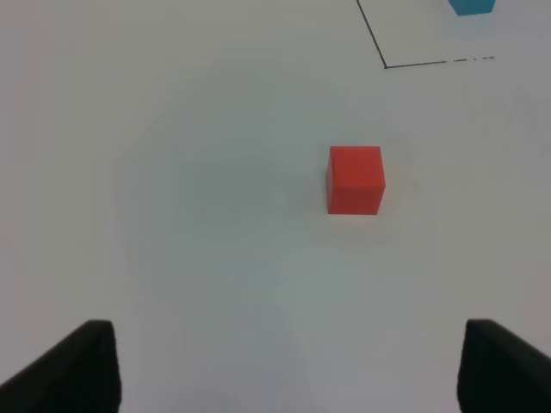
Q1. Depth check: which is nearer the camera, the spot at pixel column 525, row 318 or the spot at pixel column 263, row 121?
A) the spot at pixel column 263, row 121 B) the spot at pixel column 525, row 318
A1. B) the spot at pixel column 525, row 318

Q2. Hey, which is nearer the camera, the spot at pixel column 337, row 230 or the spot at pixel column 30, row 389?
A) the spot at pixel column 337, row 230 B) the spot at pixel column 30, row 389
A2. B) the spot at pixel column 30, row 389

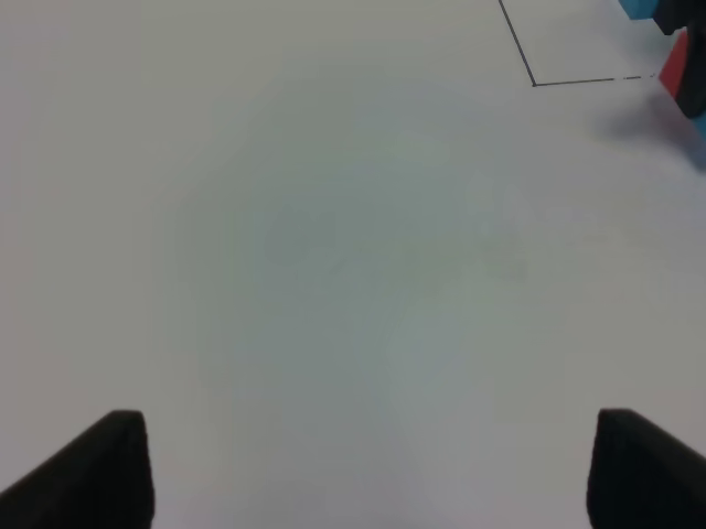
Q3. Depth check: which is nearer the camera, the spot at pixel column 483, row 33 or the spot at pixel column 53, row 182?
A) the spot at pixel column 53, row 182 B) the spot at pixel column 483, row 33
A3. A) the spot at pixel column 53, row 182

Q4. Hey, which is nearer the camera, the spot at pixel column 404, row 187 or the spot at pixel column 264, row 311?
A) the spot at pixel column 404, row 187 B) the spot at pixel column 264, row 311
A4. B) the spot at pixel column 264, row 311

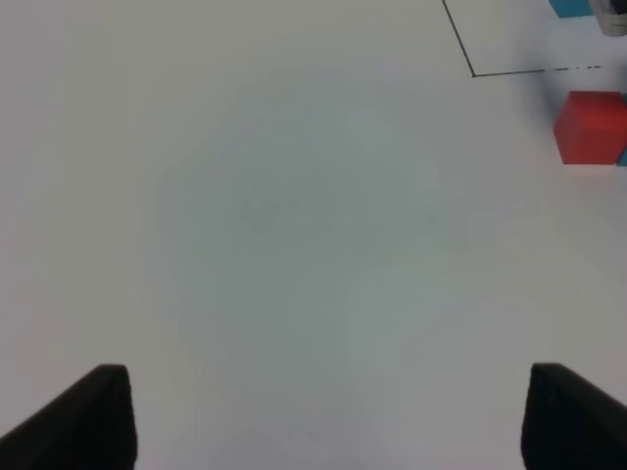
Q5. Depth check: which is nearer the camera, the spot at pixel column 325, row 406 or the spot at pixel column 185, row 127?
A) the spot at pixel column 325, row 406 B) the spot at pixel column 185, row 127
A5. A) the spot at pixel column 325, row 406

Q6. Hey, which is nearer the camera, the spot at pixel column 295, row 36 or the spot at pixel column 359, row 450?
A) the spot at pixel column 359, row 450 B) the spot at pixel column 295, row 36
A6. A) the spot at pixel column 359, row 450

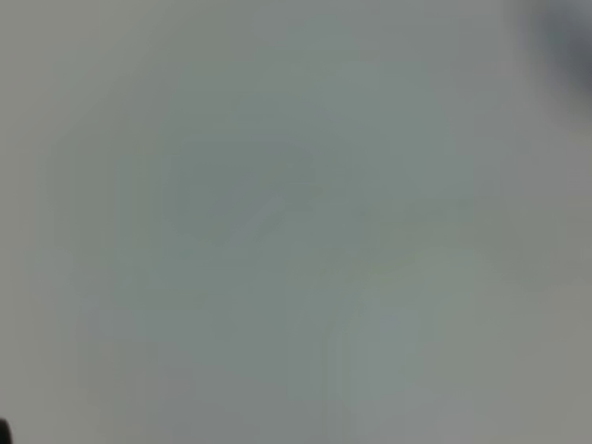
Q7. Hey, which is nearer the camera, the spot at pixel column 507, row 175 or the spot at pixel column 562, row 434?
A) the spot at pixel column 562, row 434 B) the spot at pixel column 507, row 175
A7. A) the spot at pixel column 562, row 434

